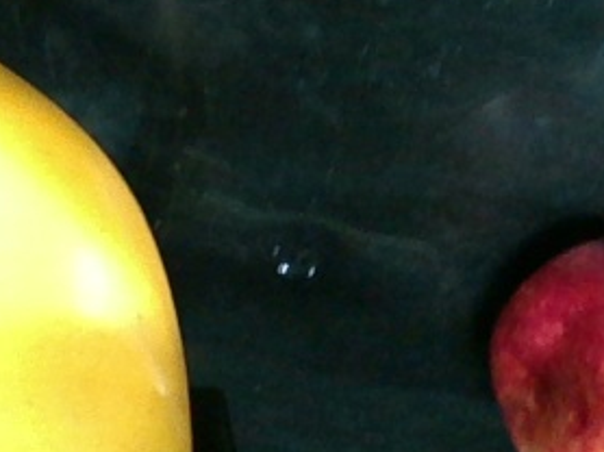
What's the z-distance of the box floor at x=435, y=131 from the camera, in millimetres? 201 millimetres.
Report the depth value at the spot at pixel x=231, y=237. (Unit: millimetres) 212 millimetres.
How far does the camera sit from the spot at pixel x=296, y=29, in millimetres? 182 millimetres.
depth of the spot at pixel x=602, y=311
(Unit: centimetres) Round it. 19 centimetres.
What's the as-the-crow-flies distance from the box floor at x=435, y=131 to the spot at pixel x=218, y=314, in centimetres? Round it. 7 centimetres.
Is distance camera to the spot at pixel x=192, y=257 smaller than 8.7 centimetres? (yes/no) No.
